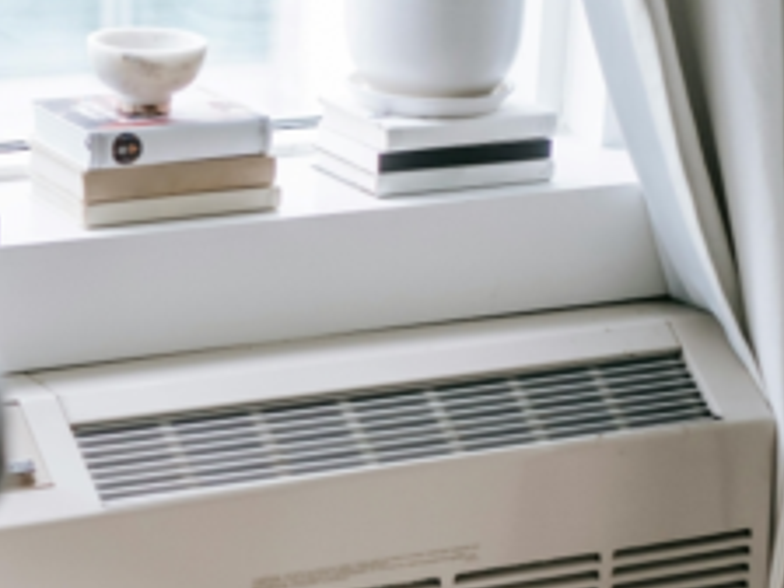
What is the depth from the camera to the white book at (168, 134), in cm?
201.2
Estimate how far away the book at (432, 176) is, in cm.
214.6
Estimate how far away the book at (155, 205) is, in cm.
203.1
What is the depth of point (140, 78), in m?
2.00
